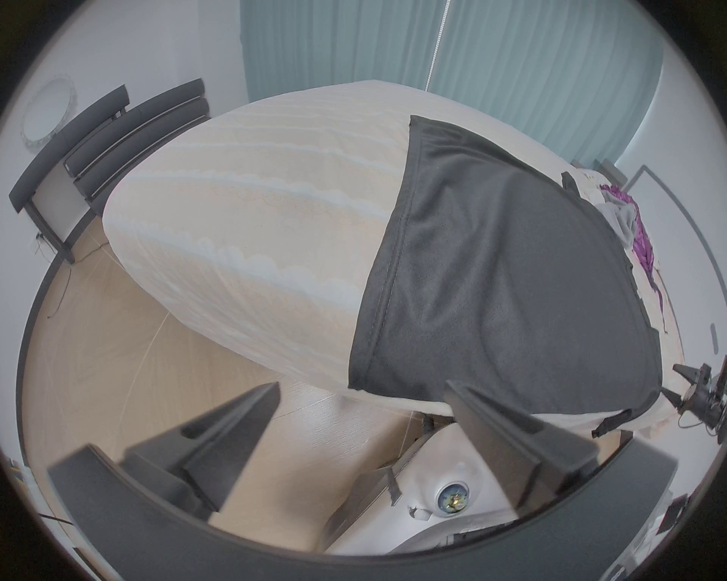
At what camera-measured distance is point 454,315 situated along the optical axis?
115 mm

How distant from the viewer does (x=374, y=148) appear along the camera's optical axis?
0.688 ft

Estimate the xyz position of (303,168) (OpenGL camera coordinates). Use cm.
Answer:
(-5.8, 11.8, -16.7)

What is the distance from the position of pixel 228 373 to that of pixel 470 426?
57.1 centimetres

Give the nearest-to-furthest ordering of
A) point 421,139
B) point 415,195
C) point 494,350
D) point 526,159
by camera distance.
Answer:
point 494,350 → point 415,195 → point 421,139 → point 526,159

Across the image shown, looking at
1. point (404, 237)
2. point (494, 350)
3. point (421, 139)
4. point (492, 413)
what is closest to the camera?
point (492, 413)

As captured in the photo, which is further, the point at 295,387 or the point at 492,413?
the point at 295,387

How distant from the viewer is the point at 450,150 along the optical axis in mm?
231

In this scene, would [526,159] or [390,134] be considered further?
[526,159]

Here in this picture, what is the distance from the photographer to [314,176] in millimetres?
162

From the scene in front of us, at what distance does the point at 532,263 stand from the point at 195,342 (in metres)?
0.732

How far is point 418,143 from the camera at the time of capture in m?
0.221

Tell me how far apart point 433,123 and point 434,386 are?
0.417m

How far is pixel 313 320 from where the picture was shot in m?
0.129

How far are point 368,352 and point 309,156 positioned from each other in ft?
0.654

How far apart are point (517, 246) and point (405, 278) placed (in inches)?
4.85

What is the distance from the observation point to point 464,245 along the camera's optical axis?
13.7 cm

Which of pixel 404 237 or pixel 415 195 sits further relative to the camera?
pixel 415 195

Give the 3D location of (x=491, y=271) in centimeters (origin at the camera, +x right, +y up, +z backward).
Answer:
(9.5, 1.4, -13.0)

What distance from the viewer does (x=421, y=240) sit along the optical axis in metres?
0.137

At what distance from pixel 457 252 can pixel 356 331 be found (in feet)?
0.299

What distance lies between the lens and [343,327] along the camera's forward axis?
0.125 m

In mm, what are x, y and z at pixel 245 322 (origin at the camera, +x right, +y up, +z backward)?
(-111, -30, -167)
